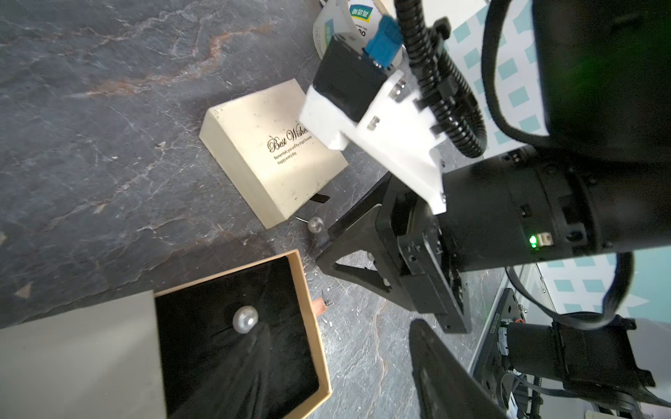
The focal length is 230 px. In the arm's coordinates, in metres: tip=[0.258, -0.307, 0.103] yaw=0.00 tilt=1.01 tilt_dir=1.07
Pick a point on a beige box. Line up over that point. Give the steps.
Beige box: at (278, 164)
Going straight down, the gripper lands at: (270, 324)
Error right in the picture ≈ -0.013 m, after correcting for the viewing angle (in raw pixels, the point is right of the landing spot)
Error up in the picture ≈ 0.094 m
Picture right, in the arm's axes = (cos(yaw), sin(yaw)) = (cos(0.00), sin(0.00)) = (1.000, 0.000)
Picture up, in the arm's axes = (-sin(yaw), cos(yaw)) = (0.000, 1.000)
Move = error right · picture right + error up · picture up = -0.013 · (1.000, 0.000) + 0.094 · (0.000, 1.000) = (-0.013, 0.094) m
New position = tip + move = (0.258, -0.307) + (-0.013, 0.094) = (0.245, -0.213) m
Distance to move = √((-0.013)² + 0.094²) = 0.095 m
Lined up already (within 0.02 m)? 0.095 ≥ 0.02, so no
